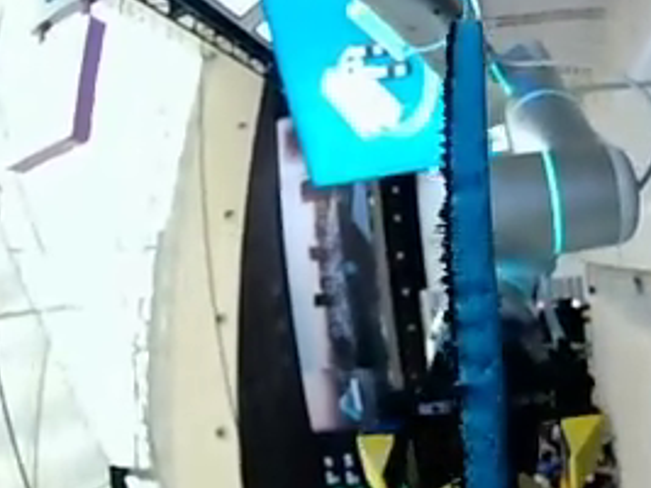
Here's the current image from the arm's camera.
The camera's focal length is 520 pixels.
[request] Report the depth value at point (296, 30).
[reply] The depth of point (296, 30) is 5.2 ft.
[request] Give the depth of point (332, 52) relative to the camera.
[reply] Looking through the camera, point (332, 52) is about 5.2 ft away.
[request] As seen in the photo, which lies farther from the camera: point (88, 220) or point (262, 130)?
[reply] Ranking point (88, 220) and point (262, 130) by depth, the farther comes out as point (262, 130).
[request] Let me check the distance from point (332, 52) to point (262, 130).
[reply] Straight-line distance, point (332, 52) to point (262, 130): 19.0 ft.
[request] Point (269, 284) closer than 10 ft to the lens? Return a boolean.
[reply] false
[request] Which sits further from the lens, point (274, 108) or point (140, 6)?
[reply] Of point (140, 6) and point (274, 108), the more remote from the camera is point (274, 108).
